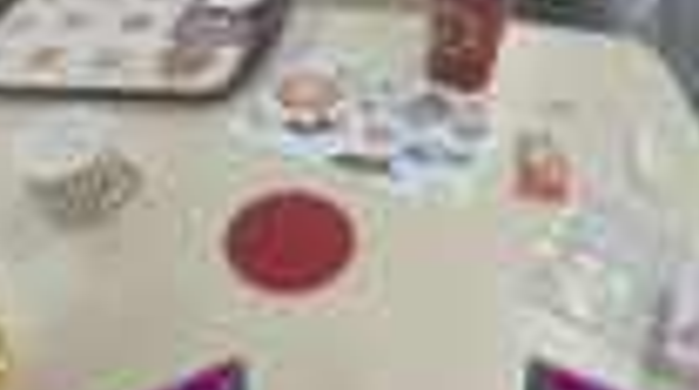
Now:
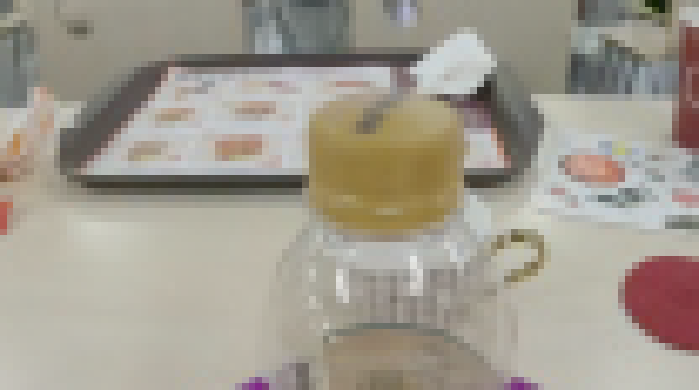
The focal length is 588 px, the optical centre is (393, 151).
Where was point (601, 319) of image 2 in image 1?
[199, 240]
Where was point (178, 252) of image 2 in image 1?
out of view
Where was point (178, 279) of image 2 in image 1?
out of view
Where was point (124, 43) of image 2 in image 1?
out of view
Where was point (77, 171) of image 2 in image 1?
out of view
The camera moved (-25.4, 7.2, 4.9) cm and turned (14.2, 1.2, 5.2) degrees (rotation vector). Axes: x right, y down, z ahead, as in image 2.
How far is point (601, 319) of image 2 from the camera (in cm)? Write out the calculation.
Same point in image 1: (199, 240)
Lens distortion: too large to triangulate
Depth ~ 31.5 cm
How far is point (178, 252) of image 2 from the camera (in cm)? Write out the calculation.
Same point in image 1: out of view, so can't triangulate
Depth ~ 37.0 cm
